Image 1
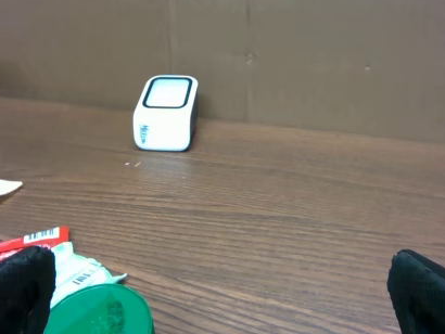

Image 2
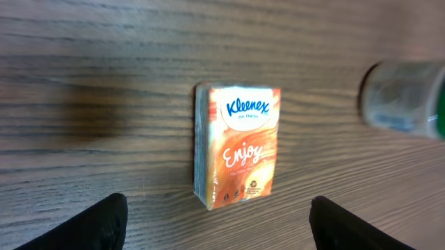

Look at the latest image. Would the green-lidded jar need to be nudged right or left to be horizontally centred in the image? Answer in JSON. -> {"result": "left"}
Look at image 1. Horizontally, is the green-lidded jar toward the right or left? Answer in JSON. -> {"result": "left"}
